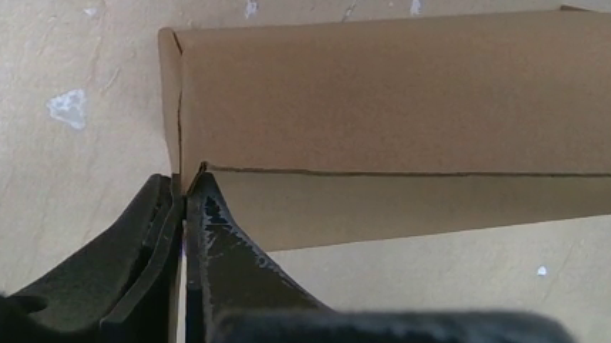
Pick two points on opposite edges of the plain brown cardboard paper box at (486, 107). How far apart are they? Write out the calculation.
Real size ≈ 7.2 cm
Edges: (482, 15), (492, 226)
Size in the image = √((492 - 482)² + (226 - 15)²) = 211 px
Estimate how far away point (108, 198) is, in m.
0.27
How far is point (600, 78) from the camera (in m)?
0.17
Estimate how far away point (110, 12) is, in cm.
24.4
